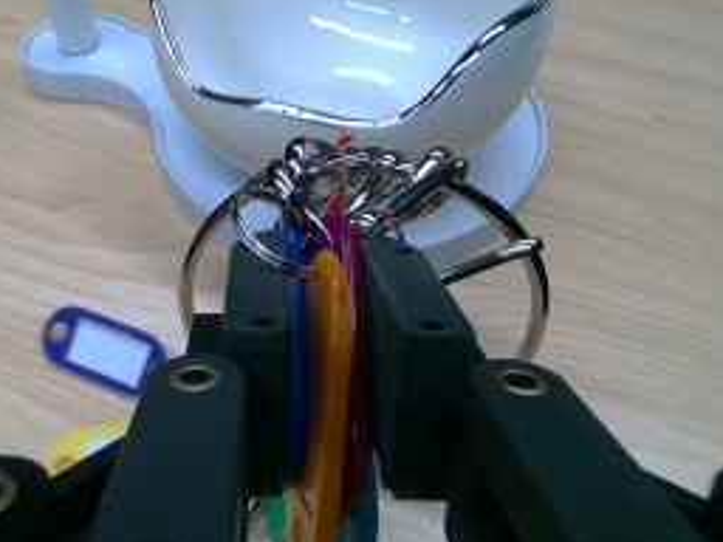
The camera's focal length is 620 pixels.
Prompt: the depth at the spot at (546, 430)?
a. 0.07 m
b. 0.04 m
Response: a

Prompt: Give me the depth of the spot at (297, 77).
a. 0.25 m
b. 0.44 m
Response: a

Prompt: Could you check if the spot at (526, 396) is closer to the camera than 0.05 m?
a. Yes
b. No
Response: b

